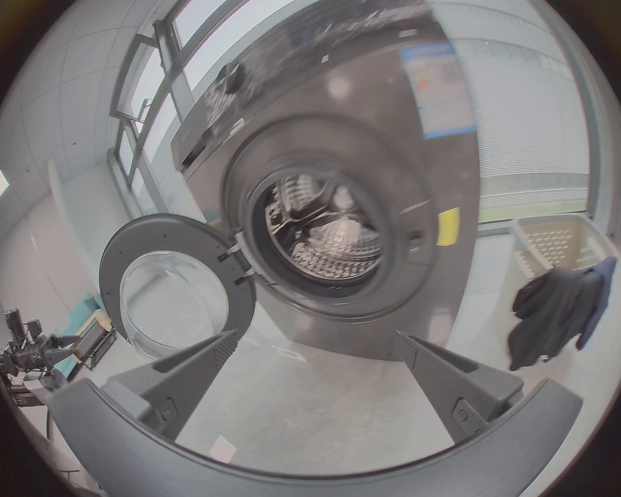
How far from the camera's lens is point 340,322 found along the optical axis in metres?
0.426

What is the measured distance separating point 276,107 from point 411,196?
22.9 centimetres

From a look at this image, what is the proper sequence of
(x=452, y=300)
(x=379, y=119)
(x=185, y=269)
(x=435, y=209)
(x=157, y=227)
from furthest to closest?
(x=185, y=269) → (x=157, y=227) → (x=452, y=300) → (x=435, y=209) → (x=379, y=119)

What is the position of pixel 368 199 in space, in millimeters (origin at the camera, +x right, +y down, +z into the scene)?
(82, -71, 230)

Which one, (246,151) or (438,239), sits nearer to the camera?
(438,239)

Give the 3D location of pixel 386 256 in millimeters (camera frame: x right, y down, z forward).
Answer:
(123, 13, 264)

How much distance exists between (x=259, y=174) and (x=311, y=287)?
1.001 feet

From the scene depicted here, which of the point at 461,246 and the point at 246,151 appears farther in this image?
the point at 246,151

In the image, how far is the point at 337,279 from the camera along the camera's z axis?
447mm

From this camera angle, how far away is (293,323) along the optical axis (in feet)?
1.804

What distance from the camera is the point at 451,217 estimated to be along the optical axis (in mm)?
188

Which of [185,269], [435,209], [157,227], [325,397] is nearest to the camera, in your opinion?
[435,209]

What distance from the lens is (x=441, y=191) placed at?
0.584 ft

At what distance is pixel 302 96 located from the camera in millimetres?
177

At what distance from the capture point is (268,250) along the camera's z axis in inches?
16.68

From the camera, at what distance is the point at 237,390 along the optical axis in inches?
21.24

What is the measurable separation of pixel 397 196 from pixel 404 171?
1.42 inches

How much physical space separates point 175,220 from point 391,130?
17.20 inches

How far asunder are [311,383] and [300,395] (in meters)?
0.059

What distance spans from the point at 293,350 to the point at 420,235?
0.675 metres

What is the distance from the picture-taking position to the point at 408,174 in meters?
0.187

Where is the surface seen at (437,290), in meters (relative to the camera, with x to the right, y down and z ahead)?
(0.227, 0.076, 0.256)

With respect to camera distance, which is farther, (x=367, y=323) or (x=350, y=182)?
(x=367, y=323)
